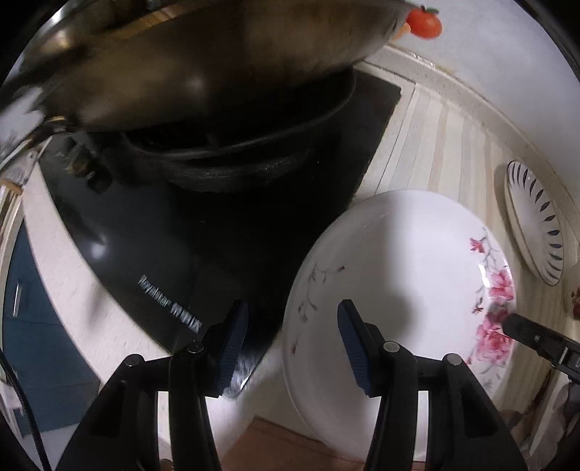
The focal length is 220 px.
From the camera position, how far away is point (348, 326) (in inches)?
3.82

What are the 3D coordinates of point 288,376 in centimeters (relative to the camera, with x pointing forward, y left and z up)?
(12.4, 0.2, -8.3)

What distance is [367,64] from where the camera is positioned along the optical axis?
258 millimetres

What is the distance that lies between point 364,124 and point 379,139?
26 mm

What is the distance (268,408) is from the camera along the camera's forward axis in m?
0.14

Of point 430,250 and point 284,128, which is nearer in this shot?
point 284,128

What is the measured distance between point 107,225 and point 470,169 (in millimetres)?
441

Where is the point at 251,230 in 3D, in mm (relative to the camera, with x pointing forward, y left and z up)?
(181, 33, 13)

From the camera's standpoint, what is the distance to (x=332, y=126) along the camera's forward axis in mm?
213

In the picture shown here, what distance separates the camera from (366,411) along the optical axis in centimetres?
13.1

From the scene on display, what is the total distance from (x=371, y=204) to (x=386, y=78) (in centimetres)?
26.2

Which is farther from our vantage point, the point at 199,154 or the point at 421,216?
the point at 421,216

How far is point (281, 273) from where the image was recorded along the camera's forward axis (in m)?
0.17

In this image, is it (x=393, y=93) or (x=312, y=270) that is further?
(x=393, y=93)

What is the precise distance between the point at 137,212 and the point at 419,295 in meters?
0.28

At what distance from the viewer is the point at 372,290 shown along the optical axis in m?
0.16

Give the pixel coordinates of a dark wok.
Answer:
(203, 73)

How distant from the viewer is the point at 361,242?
15.6 cm
